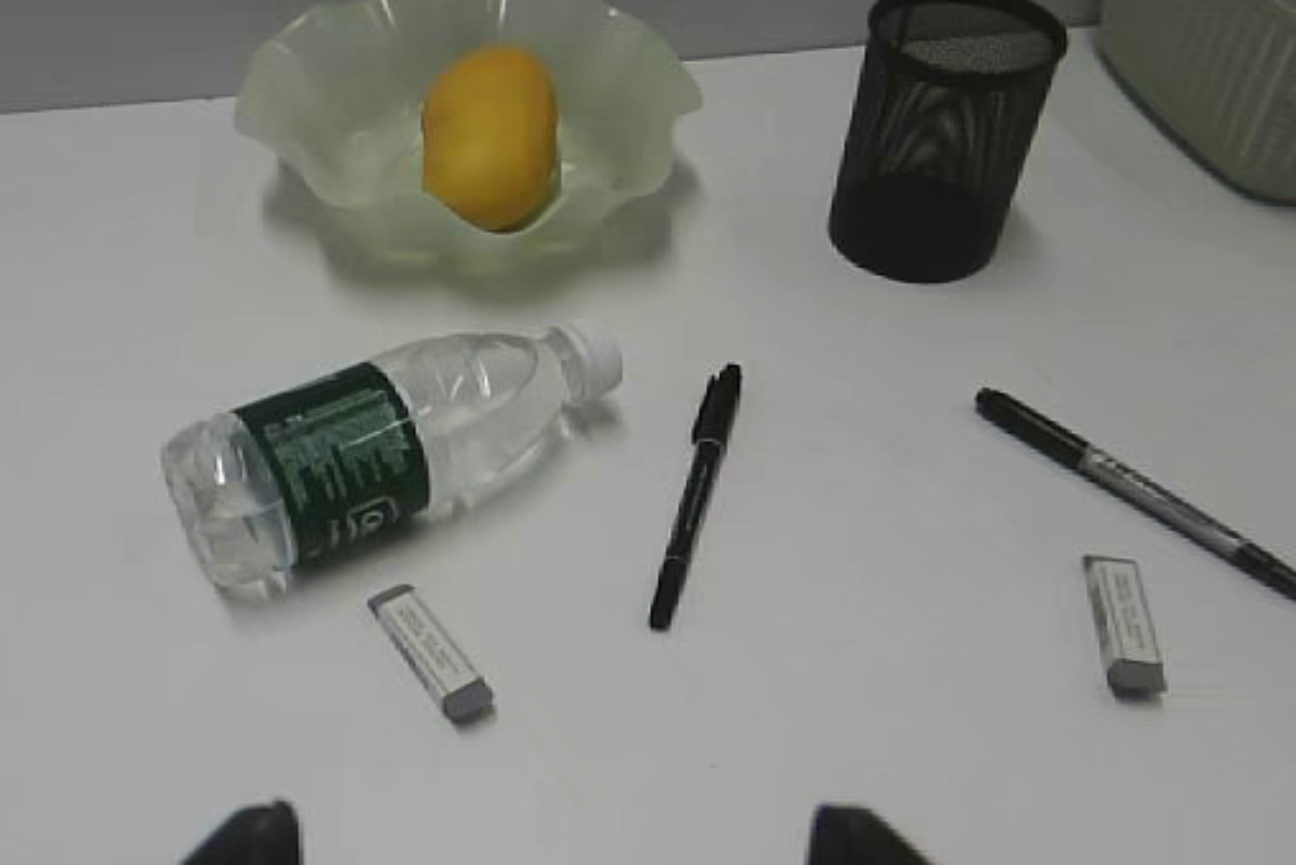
- est. distance the pen located at (1062, 445) to the yellow mango located at (488, 105): 0.283 m
